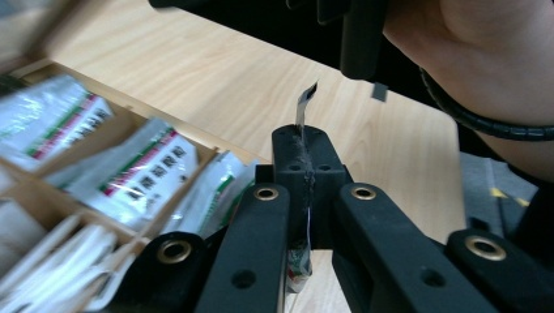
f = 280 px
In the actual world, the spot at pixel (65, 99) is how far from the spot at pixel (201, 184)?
11.2 cm
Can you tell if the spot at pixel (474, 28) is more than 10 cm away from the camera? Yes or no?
yes
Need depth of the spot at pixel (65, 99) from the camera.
18.6 cm
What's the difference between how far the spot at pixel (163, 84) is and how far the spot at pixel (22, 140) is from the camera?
17.3 cm
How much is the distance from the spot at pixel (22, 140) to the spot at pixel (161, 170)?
7.9 cm
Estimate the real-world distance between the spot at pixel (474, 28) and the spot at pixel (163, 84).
30.4 cm
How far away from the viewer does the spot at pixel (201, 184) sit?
16.4 cm
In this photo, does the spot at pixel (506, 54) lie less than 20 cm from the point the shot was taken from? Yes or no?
yes
